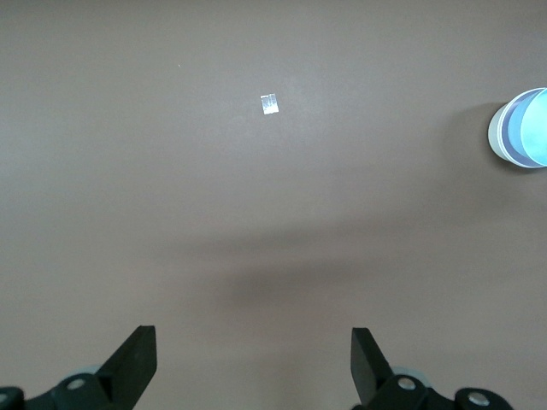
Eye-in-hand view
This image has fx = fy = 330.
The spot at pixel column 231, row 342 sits 60.9 cm from the camera.
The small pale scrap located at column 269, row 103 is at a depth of 55.0 cm.
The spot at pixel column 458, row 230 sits 56.8 cm from the camera.
